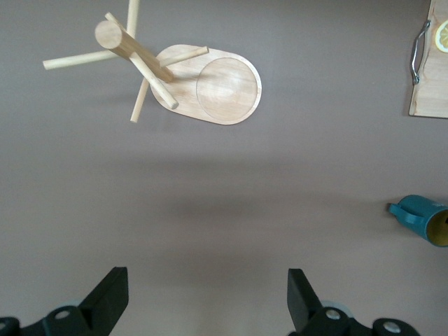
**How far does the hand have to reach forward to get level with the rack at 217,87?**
38.0 centimetres.

